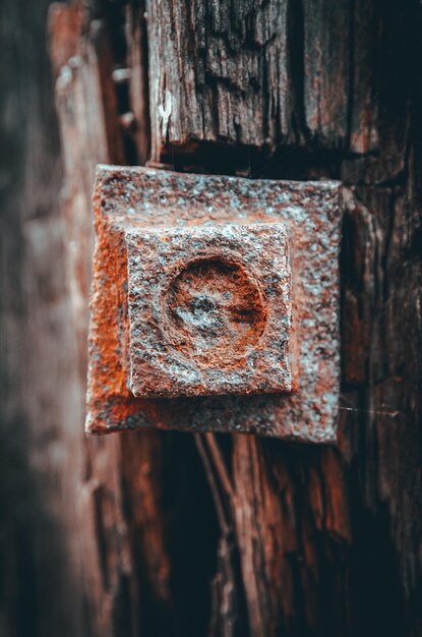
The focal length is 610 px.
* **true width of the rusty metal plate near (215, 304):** 7.8 cm
